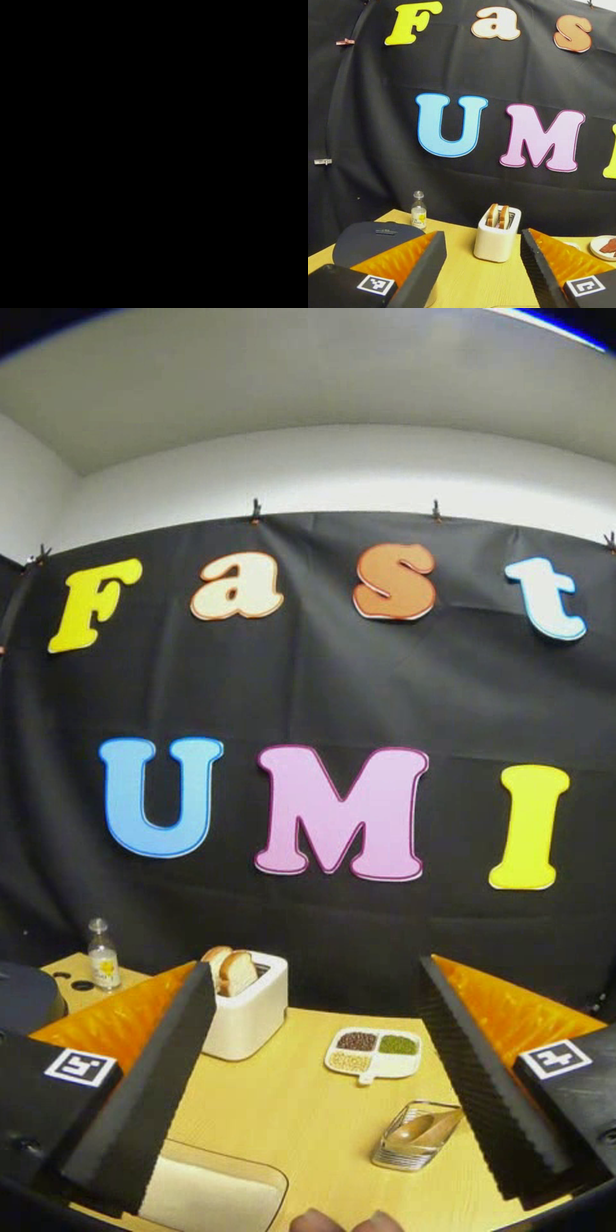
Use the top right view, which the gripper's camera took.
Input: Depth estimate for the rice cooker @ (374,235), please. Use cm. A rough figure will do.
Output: 48
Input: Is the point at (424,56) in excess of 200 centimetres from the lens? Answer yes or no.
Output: No.
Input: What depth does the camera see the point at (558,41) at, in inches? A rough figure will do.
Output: 30
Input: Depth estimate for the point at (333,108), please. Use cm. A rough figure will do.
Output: 98
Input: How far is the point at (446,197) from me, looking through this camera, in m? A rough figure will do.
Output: 0.99
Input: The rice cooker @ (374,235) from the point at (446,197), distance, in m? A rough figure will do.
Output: 0.53
